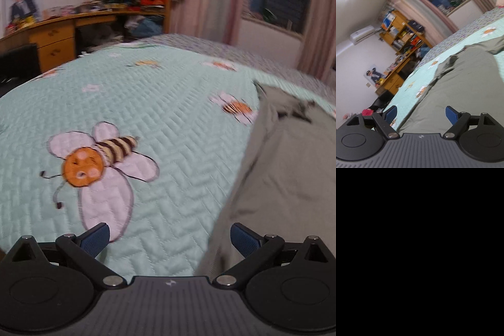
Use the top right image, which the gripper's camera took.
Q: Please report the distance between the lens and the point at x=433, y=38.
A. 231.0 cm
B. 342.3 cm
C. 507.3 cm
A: A. 231.0 cm
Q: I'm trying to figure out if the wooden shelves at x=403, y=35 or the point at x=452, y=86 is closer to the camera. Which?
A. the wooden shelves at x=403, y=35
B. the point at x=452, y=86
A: B. the point at x=452, y=86
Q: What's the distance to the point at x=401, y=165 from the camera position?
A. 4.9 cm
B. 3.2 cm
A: B. 3.2 cm
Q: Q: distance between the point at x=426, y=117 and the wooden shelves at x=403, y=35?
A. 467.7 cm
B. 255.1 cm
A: B. 255.1 cm
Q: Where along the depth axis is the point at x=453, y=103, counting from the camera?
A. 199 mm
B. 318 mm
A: B. 318 mm
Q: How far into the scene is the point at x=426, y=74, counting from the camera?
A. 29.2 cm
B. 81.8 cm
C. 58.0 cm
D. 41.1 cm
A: B. 81.8 cm
